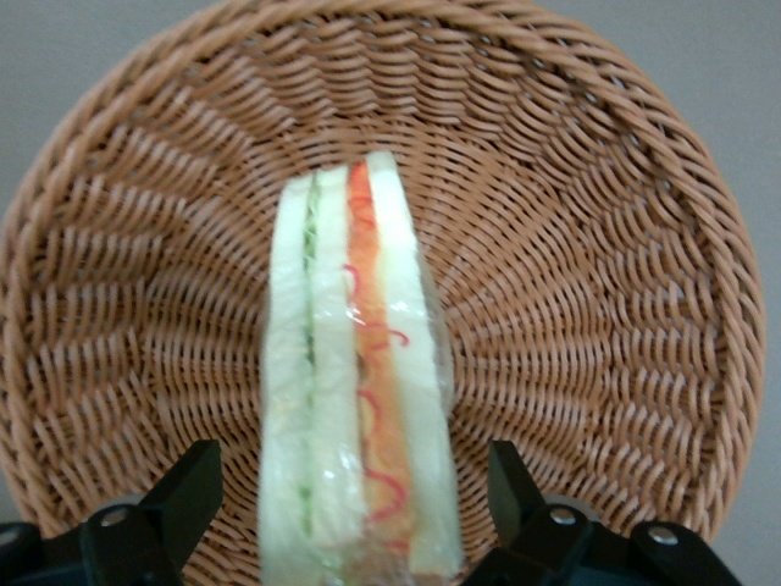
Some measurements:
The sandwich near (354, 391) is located 4.6 cm from the end effector's fingertips.
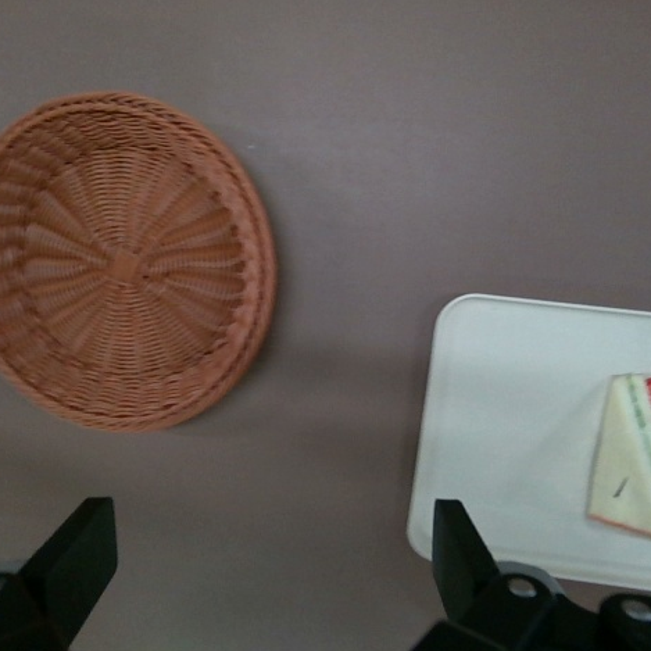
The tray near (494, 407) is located 38.5 cm from the end effector's fingertips.
